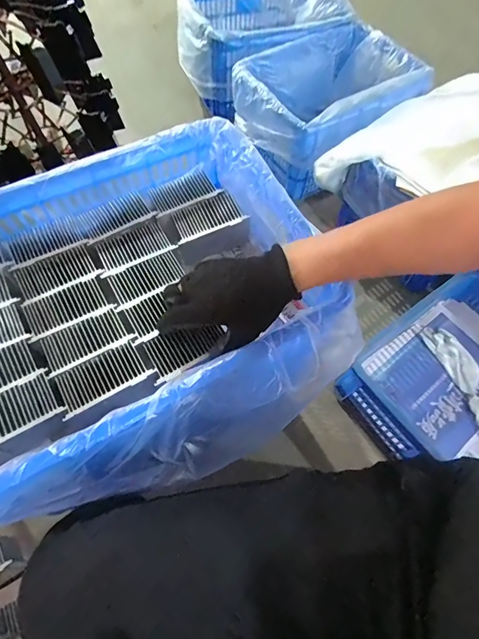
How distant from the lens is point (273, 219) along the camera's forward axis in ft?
1.545

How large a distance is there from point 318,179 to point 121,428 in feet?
2.826

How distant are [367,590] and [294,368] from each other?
0.204 meters

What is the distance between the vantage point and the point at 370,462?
81.3cm

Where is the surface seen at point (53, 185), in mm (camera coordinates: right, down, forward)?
(-245, -176, 482)

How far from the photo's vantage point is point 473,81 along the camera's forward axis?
3.074ft

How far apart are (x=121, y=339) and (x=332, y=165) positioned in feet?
2.409

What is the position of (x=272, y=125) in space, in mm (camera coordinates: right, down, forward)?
(88, -525, 991)

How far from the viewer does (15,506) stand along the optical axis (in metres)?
0.378

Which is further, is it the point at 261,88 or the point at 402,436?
the point at 261,88

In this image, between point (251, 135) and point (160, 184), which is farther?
point (251, 135)

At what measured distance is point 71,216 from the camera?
51.7 centimetres

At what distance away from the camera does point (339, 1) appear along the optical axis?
1188 mm

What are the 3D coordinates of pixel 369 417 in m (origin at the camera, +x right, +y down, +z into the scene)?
(0.286, 0.216, 0.805)

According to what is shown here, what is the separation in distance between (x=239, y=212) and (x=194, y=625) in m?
0.462

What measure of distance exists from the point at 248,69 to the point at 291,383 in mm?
1020

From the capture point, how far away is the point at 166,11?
172.6 cm

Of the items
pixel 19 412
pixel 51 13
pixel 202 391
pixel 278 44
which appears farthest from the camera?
pixel 278 44

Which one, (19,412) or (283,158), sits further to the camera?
(283,158)

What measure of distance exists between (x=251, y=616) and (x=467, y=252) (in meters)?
0.403

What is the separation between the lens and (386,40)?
1.100 metres

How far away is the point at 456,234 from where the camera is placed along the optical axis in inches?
14.56

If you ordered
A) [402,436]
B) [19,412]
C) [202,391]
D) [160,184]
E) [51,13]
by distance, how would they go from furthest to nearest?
[51,13], [402,436], [160,184], [19,412], [202,391]
